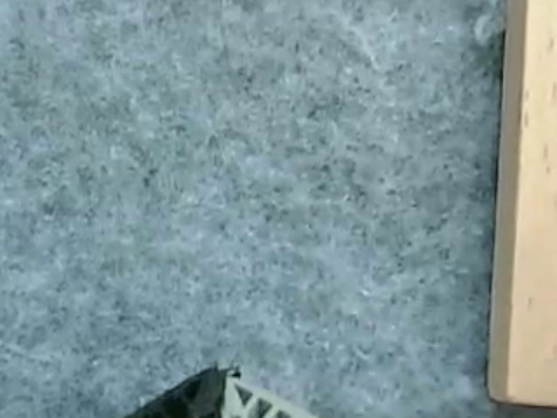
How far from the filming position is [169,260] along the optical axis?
130 millimetres

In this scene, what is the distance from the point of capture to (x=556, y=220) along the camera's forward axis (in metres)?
0.129

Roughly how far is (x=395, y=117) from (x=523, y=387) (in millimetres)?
50

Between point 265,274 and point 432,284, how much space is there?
2.9 centimetres

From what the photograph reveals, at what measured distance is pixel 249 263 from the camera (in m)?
0.131

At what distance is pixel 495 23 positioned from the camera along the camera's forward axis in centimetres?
14.2

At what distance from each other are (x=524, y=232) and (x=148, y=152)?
63 millimetres

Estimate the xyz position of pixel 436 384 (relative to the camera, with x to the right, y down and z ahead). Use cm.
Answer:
(2.7, 3.0, 13.2)

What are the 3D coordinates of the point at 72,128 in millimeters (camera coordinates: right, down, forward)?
(-34, -13, 131)

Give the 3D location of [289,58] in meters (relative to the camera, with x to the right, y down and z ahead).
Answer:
(0.002, -0.026, 0.137)

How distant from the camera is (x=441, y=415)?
131 mm

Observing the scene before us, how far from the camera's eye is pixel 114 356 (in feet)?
0.416

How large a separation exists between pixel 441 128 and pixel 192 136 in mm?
43

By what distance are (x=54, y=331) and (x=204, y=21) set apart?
5.8 cm

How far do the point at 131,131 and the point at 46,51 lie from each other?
1.9cm

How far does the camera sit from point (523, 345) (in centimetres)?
12.6

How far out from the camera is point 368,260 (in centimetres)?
13.4

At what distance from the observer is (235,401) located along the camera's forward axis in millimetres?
115
